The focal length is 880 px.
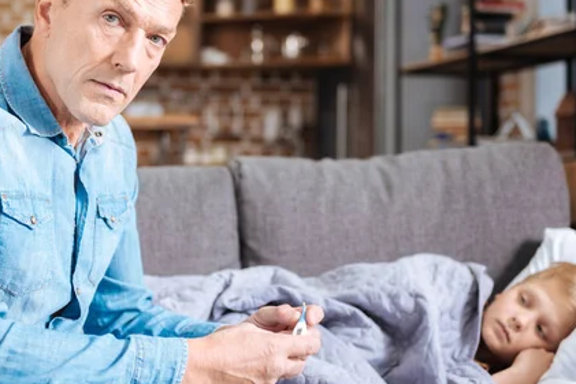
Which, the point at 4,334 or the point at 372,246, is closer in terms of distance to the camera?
the point at 4,334

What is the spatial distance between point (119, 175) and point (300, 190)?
710 millimetres

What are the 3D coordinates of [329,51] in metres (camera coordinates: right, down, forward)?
(0.29, -1.00, 6.27)

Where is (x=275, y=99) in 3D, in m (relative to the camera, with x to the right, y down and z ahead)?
(-0.09, -0.70, 6.65)

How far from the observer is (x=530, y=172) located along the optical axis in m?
2.09

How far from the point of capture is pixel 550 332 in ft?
6.07

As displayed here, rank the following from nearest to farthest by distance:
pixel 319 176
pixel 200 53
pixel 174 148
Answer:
pixel 319 176
pixel 174 148
pixel 200 53

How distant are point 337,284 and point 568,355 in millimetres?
467

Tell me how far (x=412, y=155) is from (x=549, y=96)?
283 cm

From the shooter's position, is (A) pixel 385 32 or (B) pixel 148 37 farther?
(A) pixel 385 32

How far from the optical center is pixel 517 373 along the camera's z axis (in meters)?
1.77

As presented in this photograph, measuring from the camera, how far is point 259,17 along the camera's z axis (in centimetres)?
615

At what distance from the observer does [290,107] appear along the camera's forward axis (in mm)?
6634

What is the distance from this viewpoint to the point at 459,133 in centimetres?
436

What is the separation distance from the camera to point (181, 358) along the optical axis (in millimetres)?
1050

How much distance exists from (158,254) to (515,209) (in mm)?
830

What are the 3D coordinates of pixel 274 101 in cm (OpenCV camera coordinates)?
(-10, -68, 664)

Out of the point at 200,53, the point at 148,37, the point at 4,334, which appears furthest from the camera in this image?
the point at 200,53

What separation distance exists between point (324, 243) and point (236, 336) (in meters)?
0.89

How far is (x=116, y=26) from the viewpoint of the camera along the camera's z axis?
113 centimetres

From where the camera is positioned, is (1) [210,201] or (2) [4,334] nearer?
(2) [4,334]

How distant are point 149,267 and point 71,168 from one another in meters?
0.69

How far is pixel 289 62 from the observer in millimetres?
6185
